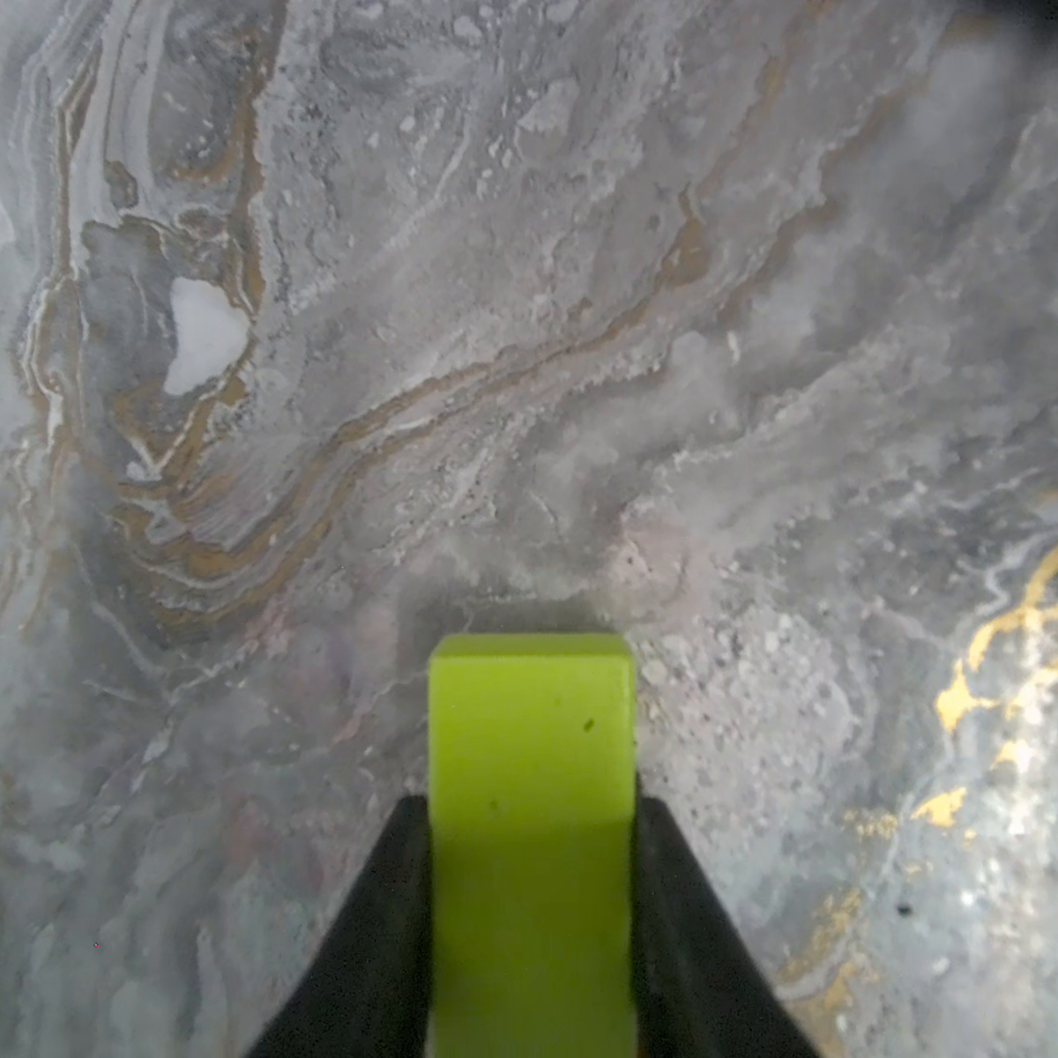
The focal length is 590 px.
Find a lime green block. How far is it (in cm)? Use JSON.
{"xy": [529, 699], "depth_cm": 8.0}
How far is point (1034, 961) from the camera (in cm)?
8.5
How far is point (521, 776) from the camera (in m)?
0.080
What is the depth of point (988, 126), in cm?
8.6
